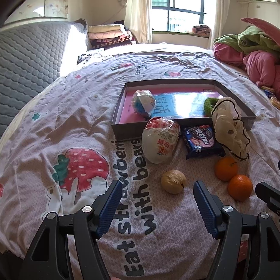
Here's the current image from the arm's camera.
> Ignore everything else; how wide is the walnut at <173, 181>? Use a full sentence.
The span of the walnut at <173, 181> from edge to edge is 0.034 m.
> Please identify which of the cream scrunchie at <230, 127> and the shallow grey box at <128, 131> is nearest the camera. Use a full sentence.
Of the shallow grey box at <128, 131> and the cream scrunchie at <230, 127>, the one nearer the lens is the cream scrunchie.
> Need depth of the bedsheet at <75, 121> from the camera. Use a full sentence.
The camera sees the bedsheet at <75, 121> at a depth of 0.278 m.
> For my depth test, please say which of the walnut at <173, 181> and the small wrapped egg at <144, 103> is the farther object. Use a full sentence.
Between the small wrapped egg at <144, 103> and the walnut at <173, 181>, the one that lies farther from the camera is the small wrapped egg.
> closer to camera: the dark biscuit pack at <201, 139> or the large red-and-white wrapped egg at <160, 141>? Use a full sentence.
In this photo, of the dark biscuit pack at <201, 139> and the large red-and-white wrapped egg at <160, 141>, the one closer to the camera is the large red-and-white wrapped egg.
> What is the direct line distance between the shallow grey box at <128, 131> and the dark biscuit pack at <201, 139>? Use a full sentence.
The direct distance between the shallow grey box at <128, 131> and the dark biscuit pack at <201, 139> works out to 0.125 m.
